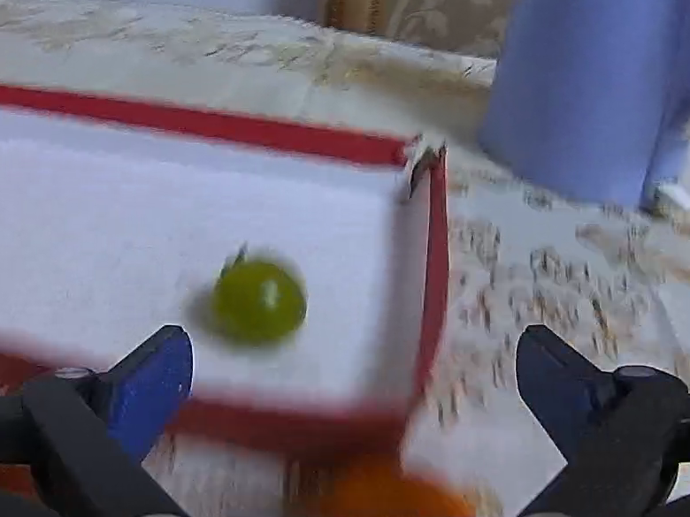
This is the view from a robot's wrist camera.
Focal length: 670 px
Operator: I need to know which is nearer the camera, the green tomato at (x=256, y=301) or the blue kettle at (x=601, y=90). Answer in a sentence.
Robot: Looking at the green tomato at (x=256, y=301) and the blue kettle at (x=601, y=90), what sits nearer the lens is the green tomato.
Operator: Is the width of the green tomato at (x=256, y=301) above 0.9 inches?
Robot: Yes
